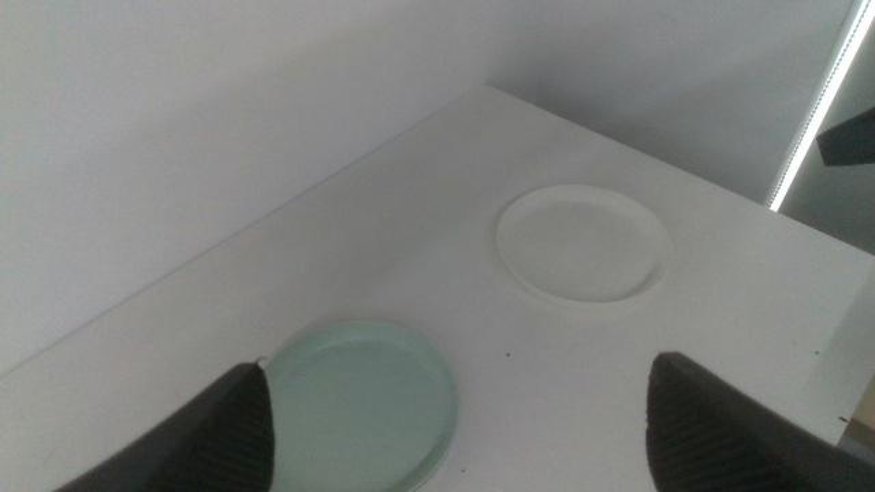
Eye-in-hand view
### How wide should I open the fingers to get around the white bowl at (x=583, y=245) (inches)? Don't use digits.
Seven inches.

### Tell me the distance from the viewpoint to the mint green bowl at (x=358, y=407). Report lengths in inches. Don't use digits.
Twenty-three inches.

